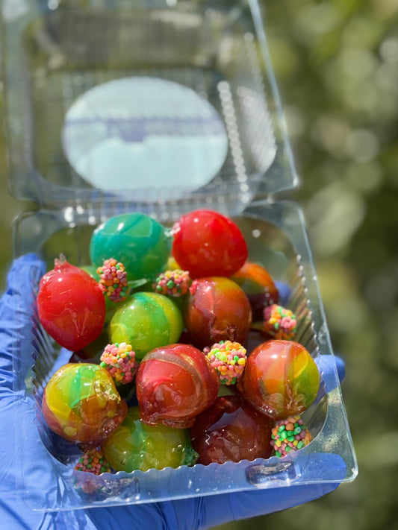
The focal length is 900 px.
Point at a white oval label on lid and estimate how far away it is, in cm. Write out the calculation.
Position in the image: (144, 136)
Edges: (62, 130), (226, 144)
Span in pixels = sqrt((226 - 62)^2 + (144 - 130)^2) = 165 px
True span: about 9.0 cm
Distance = focal length * true span / span in pixels = 900 * 9.0 / 165 = 49.1 cm
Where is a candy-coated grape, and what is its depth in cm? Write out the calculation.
Position in the image: (147, 446)
Edges: (104, 443), (194, 451)
Span in pixels = sqrt((194 - 104)^2 + (451 - 443)^2) = 90 px
True span: about 3.4 cm
Distance = focal length * true span / span in pixels = 900 * 3.4 / 90 = 34.0 cm
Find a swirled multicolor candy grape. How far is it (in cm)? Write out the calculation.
Position in the image: (83, 404)
Edges: (57, 370), (107, 436)
Span in pixels = sqrt((107 - 57)^2 + (436 - 370)^2) = 83 px
True span: about 3.1 cm
Distance = focal length * true span / span in pixels = 900 * 3.1 / 83 = 33.6 cm
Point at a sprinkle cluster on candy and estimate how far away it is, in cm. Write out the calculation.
Position in the image: (113, 279)
Edges: (108, 259), (119, 301)
Span in pixels = sqrt((119 - 108)^2 + (301 - 259)^2) = 43 px
True span: about 1.7 cm
Distance = focal length * true span / span in pixels = 900 * 1.7 / 43 = 35.6 cm
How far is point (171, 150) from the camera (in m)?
0.48
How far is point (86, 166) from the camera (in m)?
0.47
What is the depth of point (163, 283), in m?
0.37
